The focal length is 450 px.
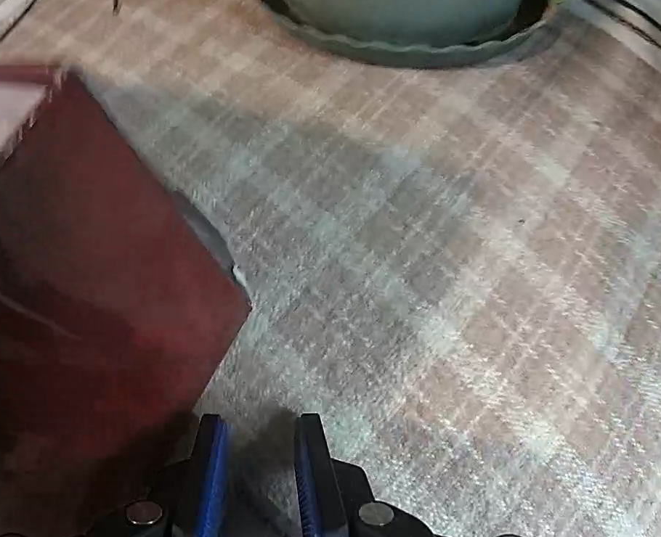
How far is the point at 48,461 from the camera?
7.4cm

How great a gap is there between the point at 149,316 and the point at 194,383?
4.0 cm

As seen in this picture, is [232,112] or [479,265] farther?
[232,112]

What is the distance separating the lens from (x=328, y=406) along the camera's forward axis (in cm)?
12.8

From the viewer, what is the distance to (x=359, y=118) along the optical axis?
17.2 centimetres

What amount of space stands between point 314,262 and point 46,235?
9.8cm

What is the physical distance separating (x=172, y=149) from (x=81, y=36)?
0.489 ft

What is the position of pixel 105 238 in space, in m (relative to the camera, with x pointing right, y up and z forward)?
(-0.038, 0.006, 0.070)

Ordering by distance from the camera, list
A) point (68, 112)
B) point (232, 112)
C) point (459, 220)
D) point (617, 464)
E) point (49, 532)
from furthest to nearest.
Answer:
point (232, 112) > point (459, 220) > point (617, 464) > point (49, 532) > point (68, 112)

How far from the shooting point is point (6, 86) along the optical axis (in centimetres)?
5.9

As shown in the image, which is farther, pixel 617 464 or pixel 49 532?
pixel 617 464

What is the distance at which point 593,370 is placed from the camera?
12.5cm

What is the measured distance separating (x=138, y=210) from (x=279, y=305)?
74mm

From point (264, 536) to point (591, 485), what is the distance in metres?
0.102

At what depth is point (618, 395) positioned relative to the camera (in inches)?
4.74

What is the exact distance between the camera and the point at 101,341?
0.257 feet

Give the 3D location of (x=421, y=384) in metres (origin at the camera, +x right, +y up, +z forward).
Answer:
(0.028, -0.034, 0.128)

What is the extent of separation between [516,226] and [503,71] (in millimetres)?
82

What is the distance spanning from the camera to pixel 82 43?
0.743ft

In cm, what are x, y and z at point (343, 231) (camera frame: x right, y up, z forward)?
(0.4, 1.2, 15.1)

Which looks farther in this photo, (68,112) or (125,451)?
(125,451)

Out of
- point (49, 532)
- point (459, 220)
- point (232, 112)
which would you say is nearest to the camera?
point (49, 532)

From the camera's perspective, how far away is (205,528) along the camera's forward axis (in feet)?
0.233
